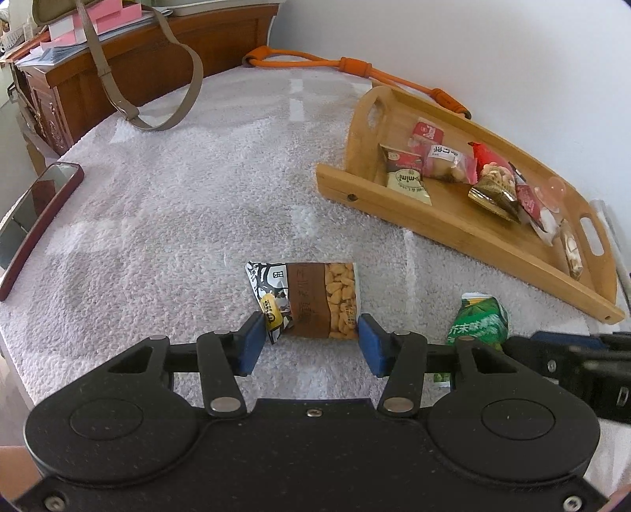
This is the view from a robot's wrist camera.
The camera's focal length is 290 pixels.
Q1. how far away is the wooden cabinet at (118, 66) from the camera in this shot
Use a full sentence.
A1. In camera coordinates, the wooden cabinet at (118, 66) has a depth of 0.29 m.

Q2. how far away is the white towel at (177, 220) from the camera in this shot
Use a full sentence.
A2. In camera coordinates, the white towel at (177, 220) has a depth of 0.21 m.

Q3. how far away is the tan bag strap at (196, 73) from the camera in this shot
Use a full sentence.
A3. In camera coordinates, the tan bag strap at (196, 73) has a depth of 0.26 m.

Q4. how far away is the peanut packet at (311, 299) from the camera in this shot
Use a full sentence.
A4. In camera coordinates, the peanut packet at (311, 299) has a depth of 0.16 m.

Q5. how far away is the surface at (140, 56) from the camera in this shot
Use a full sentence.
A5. In camera coordinates, the surface at (140, 56) has a depth of 0.31 m.

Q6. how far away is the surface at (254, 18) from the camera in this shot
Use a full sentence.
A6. In camera coordinates, the surface at (254, 18) has a depth of 0.44 m.

